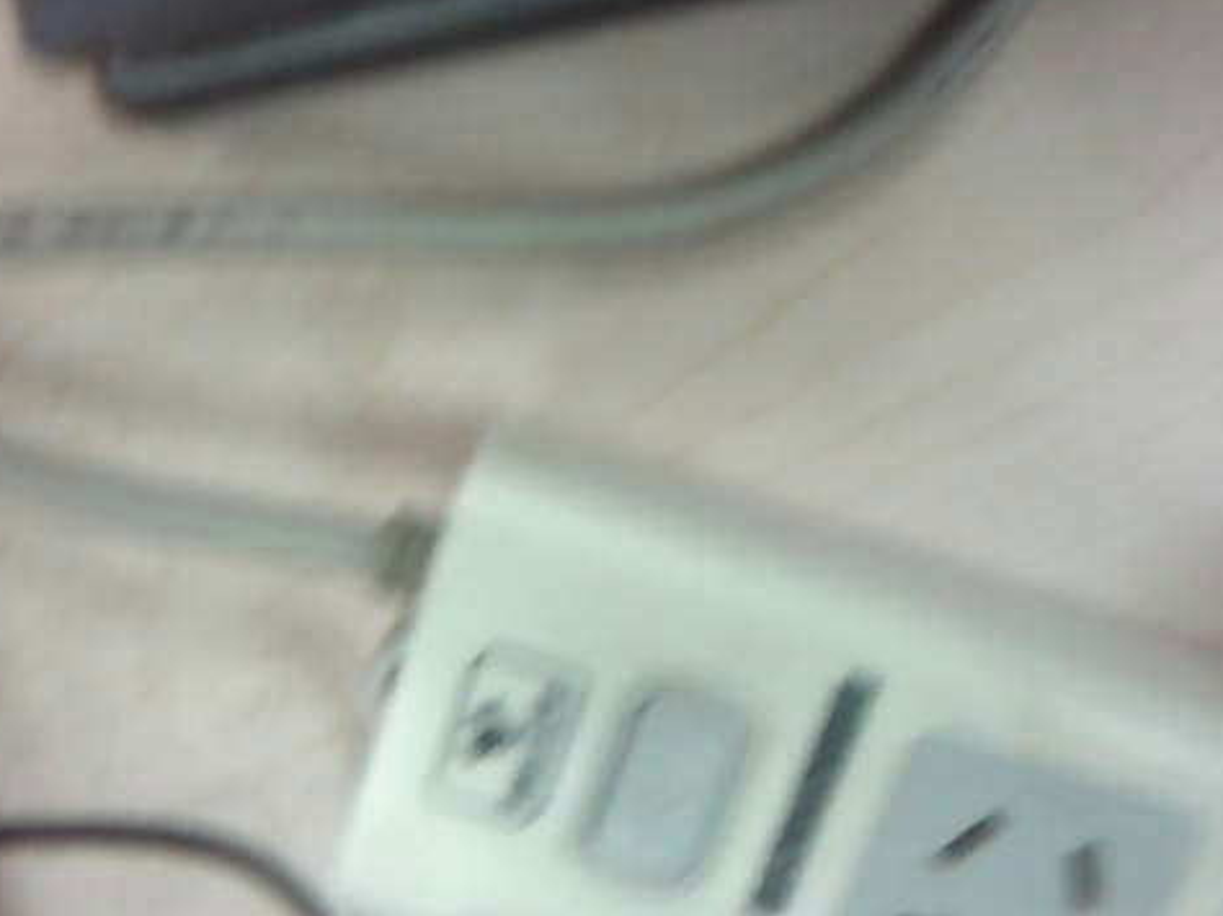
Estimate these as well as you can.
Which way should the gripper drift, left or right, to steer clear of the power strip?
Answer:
left
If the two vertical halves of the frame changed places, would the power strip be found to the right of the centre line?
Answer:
no
